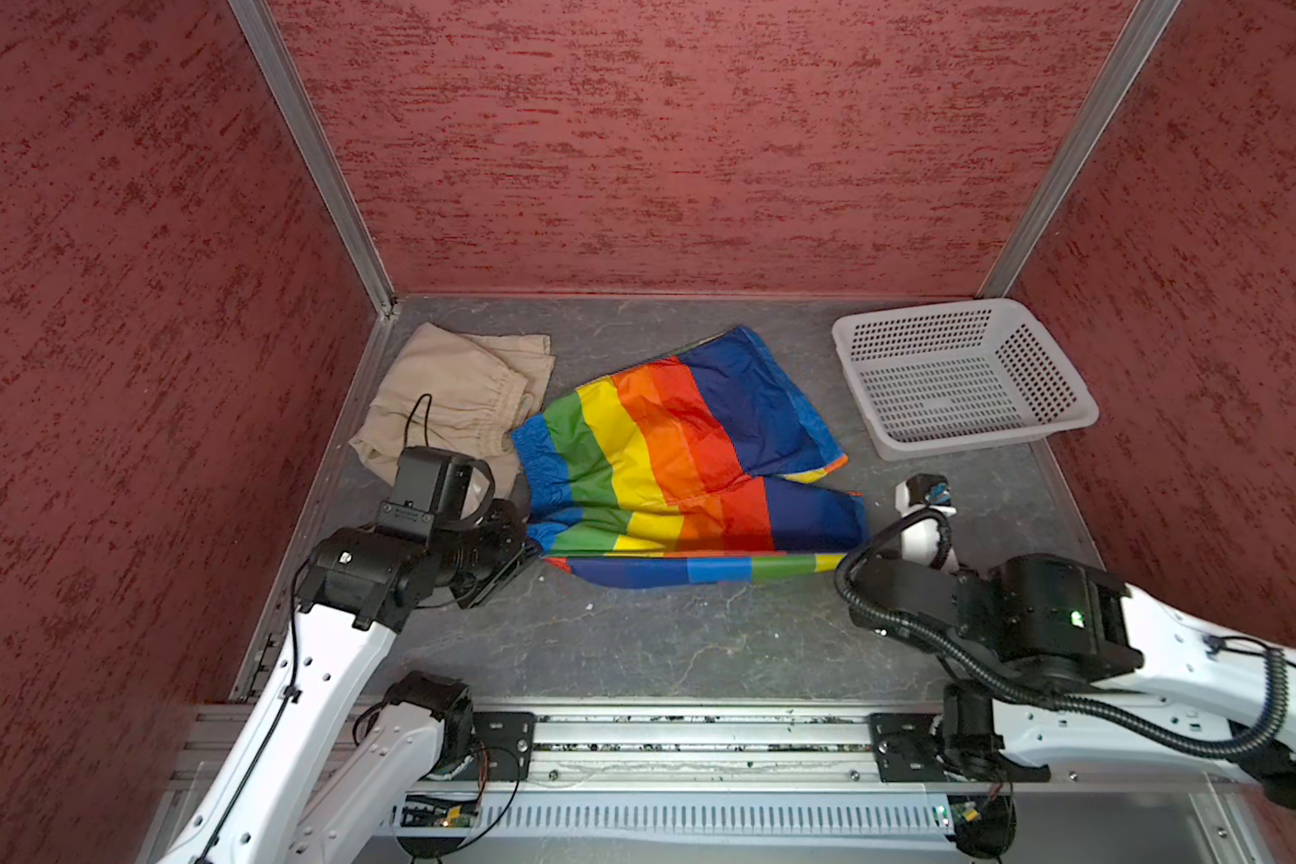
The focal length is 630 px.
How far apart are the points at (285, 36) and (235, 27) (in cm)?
6.1
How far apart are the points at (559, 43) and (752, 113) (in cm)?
30.1
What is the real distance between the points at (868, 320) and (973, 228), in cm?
29.2
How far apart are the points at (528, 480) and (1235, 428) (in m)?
0.904
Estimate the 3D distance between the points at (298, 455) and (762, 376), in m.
0.761
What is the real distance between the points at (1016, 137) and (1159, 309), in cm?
34.3
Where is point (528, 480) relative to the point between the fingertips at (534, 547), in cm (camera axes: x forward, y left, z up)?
21.1, 5.1, 3.8
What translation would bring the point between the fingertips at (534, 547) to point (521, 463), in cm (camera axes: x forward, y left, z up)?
23.3, 6.6, 5.9
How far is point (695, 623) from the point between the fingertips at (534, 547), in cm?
26.3
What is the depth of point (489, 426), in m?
1.001
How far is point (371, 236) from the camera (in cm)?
116.0
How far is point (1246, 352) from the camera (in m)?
0.731
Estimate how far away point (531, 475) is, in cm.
95.7
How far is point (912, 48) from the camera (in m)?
0.899
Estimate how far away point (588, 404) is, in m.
1.039
